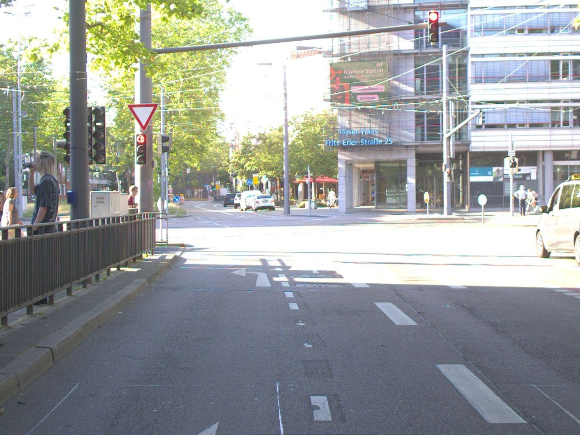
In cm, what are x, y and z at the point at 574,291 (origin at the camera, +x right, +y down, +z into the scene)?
(449, 116, 1956)

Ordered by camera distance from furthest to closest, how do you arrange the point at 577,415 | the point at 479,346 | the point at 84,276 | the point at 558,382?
1. the point at 84,276
2. the point at 479,346
3. the point at 558,382
4. the point at 577,415

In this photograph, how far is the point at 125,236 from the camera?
21.5 m

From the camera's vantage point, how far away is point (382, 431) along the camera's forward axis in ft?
26.4

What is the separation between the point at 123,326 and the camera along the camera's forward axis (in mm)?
14019

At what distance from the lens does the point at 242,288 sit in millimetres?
19499

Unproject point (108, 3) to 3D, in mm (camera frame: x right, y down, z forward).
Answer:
(-3384, -3975, 23218)

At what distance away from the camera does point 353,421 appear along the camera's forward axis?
8408mm

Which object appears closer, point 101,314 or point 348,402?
point 348,402

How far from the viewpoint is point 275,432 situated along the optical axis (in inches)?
315

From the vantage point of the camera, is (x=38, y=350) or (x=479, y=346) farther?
(x=479, y=346)

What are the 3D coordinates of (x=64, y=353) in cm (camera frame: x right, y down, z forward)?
(-198, 119, 1097)

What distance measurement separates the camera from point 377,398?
9305mm

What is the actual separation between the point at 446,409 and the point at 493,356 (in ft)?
10.00

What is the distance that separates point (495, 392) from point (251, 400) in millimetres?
1924

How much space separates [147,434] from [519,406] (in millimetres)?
2758

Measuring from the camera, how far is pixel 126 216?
21.8 m

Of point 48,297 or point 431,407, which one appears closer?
point 431,407

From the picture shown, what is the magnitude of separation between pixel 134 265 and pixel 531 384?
1413cm

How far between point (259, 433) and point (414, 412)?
1.28 meters

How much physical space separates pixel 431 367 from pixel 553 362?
121 cm

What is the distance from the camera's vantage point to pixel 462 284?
20651 millimetres

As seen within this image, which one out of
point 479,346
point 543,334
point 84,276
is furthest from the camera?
point 84,276
